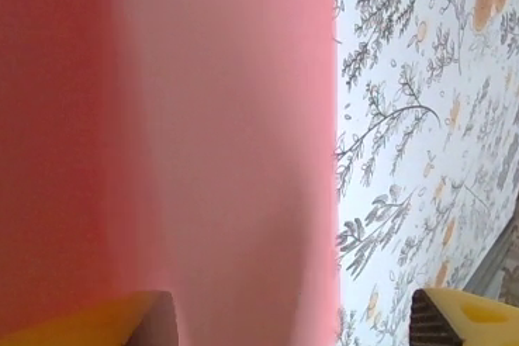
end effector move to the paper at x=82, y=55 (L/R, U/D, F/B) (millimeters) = 36 left; 40 up; 19 forward
